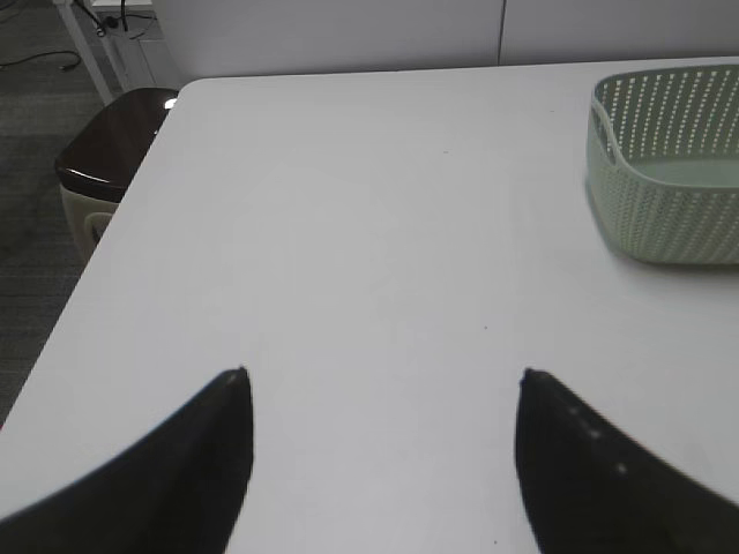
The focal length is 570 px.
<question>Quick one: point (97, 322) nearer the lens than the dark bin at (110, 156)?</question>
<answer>yes</answer>
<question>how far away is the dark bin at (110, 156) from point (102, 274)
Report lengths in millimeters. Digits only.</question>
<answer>486</answer>
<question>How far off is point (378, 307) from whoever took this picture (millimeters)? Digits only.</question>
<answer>447</answer>
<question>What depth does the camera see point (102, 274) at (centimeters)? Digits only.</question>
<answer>48.8</answer>
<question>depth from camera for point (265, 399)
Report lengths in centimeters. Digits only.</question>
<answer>39.9</answer>
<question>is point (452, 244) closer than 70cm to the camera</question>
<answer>yes</answer>
